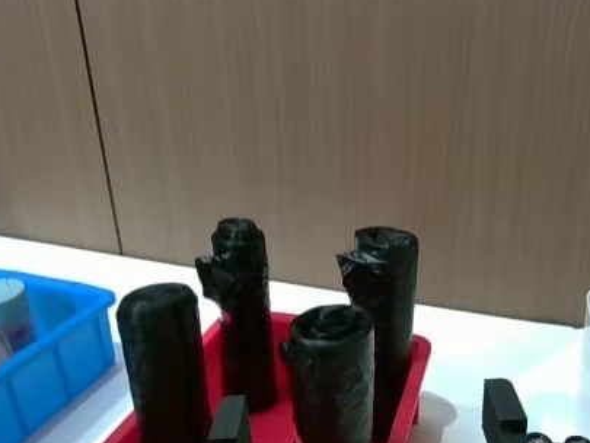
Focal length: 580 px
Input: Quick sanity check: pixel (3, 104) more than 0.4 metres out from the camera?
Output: Yes.
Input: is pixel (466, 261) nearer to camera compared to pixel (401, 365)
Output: No.
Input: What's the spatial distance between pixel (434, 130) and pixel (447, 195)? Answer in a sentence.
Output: As the crow flies, pixel (434, 130) to pixel (447, 195) is 0.069 metres.
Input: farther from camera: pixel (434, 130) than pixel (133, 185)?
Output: No.
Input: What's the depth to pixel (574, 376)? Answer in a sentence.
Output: Pixel (574, 376) appears at a camera distance of 0.504 metres.
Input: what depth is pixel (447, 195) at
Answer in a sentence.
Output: The distance from the camera to pixel (447, 195) is 0.576 metres.
